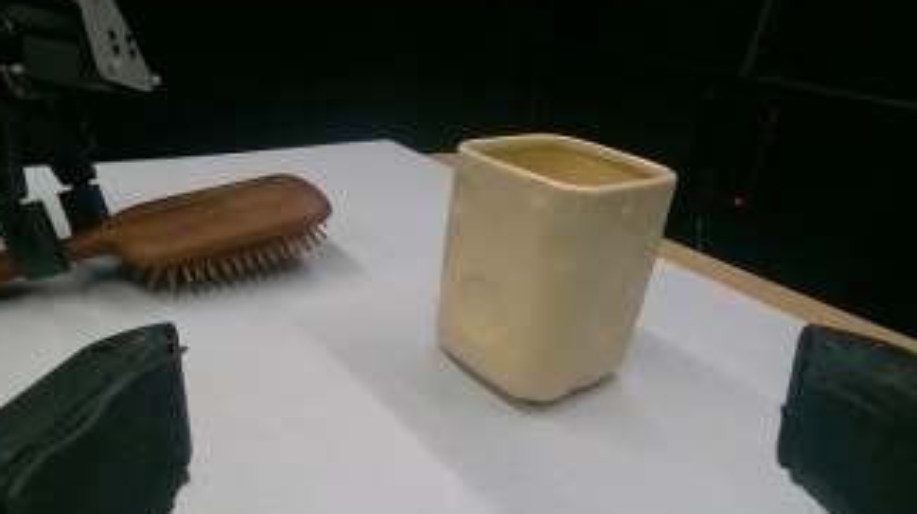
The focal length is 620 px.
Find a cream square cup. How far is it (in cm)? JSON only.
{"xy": [560, 203], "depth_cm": 24.3}
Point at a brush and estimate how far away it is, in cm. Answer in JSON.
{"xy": [197, 239], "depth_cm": 35.1}
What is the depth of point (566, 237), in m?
0.249
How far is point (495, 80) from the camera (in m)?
1.482
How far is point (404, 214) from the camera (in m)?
0.523
